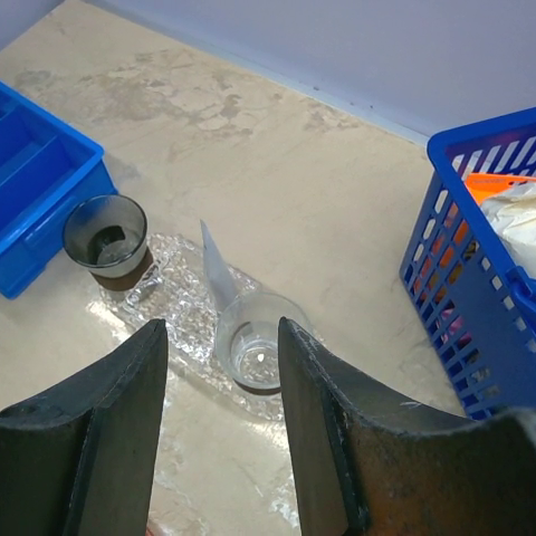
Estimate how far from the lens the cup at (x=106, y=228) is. Approximately 0.469 metres.
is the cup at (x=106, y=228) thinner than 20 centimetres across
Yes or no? yes
